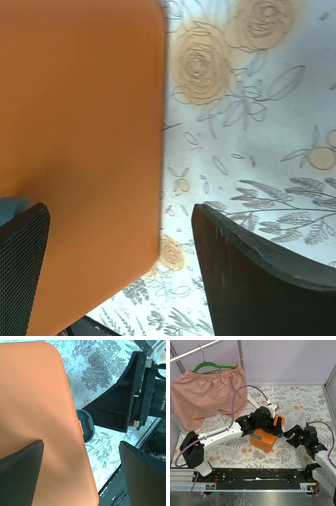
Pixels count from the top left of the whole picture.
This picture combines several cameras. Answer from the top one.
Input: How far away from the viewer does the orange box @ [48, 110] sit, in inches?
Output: 5.9 in
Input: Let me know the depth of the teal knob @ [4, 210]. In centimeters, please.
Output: 13.2 cm
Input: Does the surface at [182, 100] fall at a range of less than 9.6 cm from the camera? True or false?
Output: false
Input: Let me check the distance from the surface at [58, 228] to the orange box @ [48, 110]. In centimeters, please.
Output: 6.4 cm
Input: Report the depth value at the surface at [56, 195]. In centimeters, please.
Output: 16.6 cm
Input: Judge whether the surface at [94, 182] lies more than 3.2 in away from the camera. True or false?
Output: true
